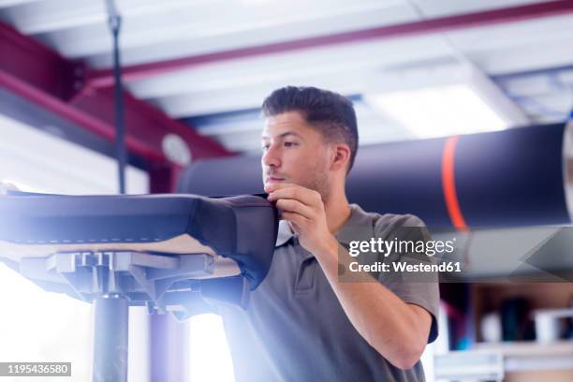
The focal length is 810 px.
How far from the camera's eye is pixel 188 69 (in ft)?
9.39

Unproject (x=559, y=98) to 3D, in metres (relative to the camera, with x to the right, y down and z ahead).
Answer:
(1.17, -0.40, 3.49)

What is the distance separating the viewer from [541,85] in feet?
10.9

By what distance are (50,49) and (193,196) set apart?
2.18 m

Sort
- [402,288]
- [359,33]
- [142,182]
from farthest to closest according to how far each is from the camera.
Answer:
[142,182]
[359,33]
[402,288]

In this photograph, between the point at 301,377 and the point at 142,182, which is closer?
the point at 301,377

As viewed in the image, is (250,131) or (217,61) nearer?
(217,61)

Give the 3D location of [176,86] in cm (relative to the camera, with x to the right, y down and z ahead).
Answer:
(-43, -41, 320)

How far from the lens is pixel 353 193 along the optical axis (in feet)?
7.52

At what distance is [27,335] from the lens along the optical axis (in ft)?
8.00

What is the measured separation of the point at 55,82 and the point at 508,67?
168 centimetres

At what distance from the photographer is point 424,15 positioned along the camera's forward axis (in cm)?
266

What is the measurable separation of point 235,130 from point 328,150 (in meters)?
2.17

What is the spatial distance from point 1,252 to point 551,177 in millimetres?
1555

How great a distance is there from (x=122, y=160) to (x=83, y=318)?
3.48ft

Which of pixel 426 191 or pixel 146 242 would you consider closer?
pixel 146 242

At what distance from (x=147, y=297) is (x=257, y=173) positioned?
4.89 feet

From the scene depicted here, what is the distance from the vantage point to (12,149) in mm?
2730

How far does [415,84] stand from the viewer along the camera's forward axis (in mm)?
2768

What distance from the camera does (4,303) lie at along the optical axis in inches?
90.4

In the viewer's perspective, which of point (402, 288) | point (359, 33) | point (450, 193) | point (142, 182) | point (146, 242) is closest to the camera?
point (146, 242)

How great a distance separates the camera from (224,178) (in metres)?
2.49

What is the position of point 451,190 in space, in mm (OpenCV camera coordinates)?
(452, -1, 2219)
